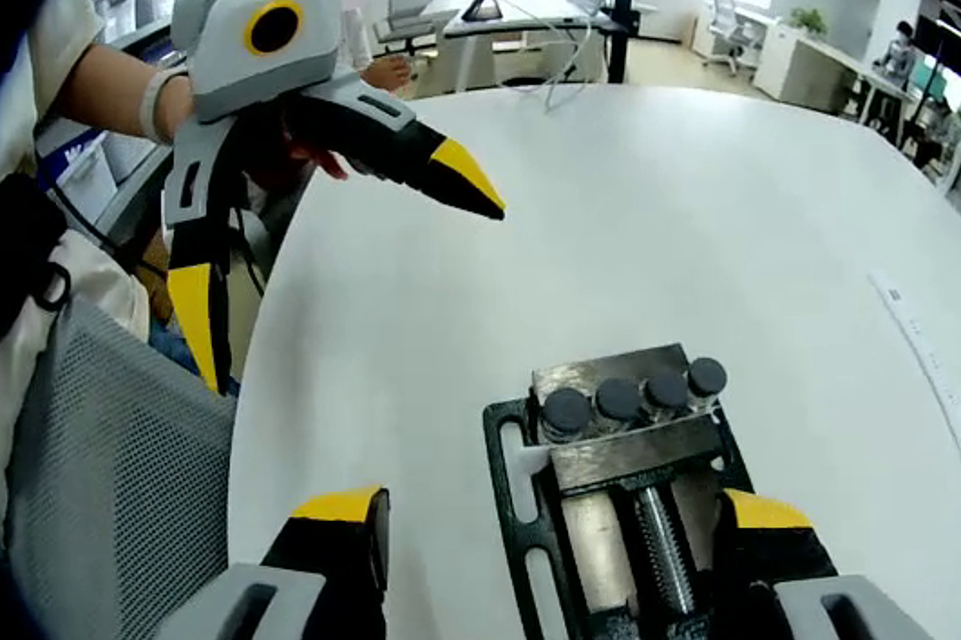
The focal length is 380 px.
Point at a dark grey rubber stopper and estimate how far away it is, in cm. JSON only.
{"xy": [565, 407], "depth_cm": 15.0}
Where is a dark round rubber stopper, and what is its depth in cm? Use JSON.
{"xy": [706, 371], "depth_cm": 15.9}
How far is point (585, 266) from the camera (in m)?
0.286
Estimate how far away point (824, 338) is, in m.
0.245
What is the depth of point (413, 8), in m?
2.516
